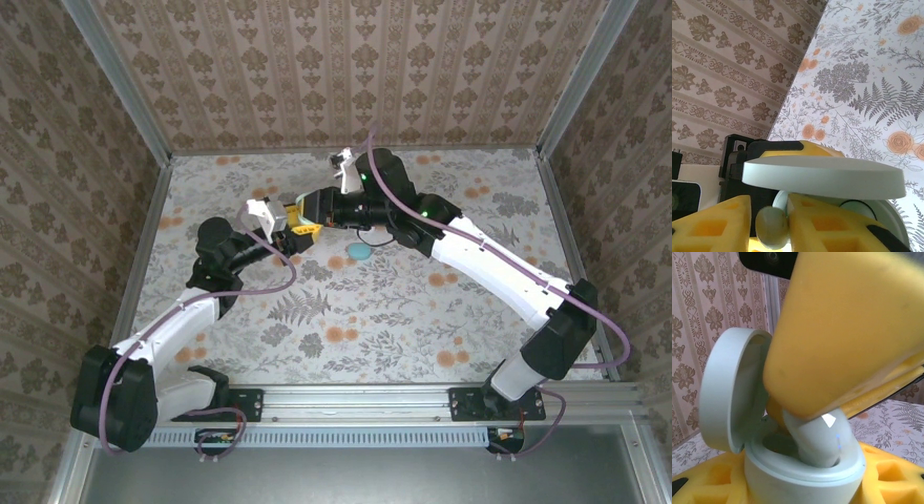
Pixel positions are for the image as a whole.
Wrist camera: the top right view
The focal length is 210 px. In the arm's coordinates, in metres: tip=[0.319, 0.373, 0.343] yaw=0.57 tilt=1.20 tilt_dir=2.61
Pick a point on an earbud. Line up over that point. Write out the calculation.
Earbud: pixel (772, 226)
Where the gripper would land: (770, 204)
Offset right in the picture: about 0.004 m
Offset up in the picture: about -0.010 m
Picture right, in the arm's axes = (cos(yaw), sin(yaw)) = (cos(0.57), sin(0.57)) = (0.842, 0.540)
Picture up, in the arm's axes = (-sin(yaw), cos(yaw)) = (-0.540, 0.842)
Move = offset right * picture right + offset up * picture up = 0.004 * (0.842, 0.540) + (-0.010) * (-0.540, 0.842) = (0.009, -0.006) m
Target = tip + move = (0.319, 0.373) + (0.009, -0.006) = (0.328, 0.367) m
Length of the move = sqrt(0.009^2 + (-0.006)^2) = 0.011 m
Lined up before moving (within 0.02 m)? 0.011 < 0.02, so yes
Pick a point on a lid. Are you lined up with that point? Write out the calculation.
Lid: pixel (824, 178)
Where the gripper would land: (770, 204)
Offset right in the picture: about 0.041 m
Offset up in the picture: about 0.000 m
Picture right, in the arm's axes = (cos(yaw), sin(yaw)) = (cos(0.57), sin(0.57)) = (0.842, 0.540)
Picture up, in the arm's axes = (-sin(yaw), cos(yaw)) = (-0.540, 0.842)
Move = offset right * picture right + offset up * picture up = 0.041 * (0.842, 0.540) + 0.000 * (-0.540, 0.842) = (0.035, 0.022) m
Target = tip + move = (0.319, 0.373) + (0.035, 0.022) = (0.354, 0.395) m
Length of the move = sqrt(0.035^2 + 0.022^2) = 0.041 m
Lined up (within 0.02 m)? 0.041 >= 0.02, so no
